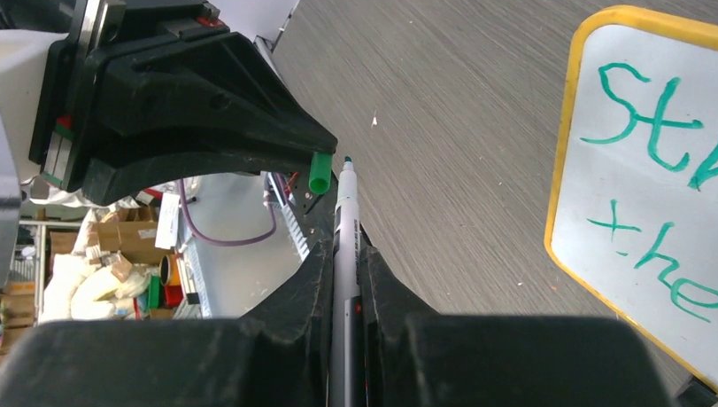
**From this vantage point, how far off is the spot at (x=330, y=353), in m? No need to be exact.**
0.10

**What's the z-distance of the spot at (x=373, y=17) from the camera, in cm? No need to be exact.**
52

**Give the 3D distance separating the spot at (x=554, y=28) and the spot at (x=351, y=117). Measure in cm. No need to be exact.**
27

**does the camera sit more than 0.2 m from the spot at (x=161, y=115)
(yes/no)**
no

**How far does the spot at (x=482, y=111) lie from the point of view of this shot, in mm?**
390

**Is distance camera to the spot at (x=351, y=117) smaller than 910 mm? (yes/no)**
yes

